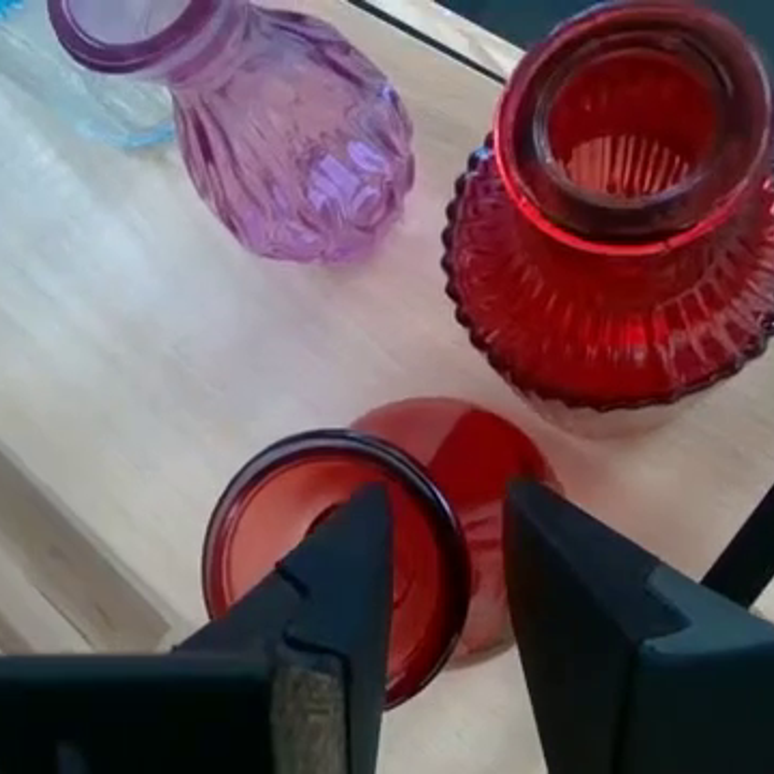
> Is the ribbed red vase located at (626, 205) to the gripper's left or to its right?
right
